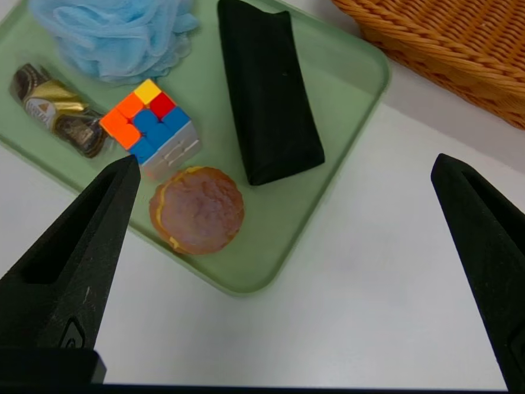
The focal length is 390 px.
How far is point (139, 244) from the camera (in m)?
0.345
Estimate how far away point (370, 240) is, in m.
0.336
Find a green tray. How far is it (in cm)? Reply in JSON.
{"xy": [344, 64], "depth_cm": 37.8}
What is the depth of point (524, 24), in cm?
37.1
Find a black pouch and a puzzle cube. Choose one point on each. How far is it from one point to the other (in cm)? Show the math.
Black pouch: pixel (278, 137), depth ≈ 32.5 cm
Puzzle cube: pixel (149, 125), depth ≈ 31.2 cm
Difference across the image ≈ 10.6 cm
Depth difference = 32.5 − 31.2 = 1.3 cm
Straight-line distance = √(difference across the image² + depth difference²) = √(10.6² + 1.3²) = 10.7 cm
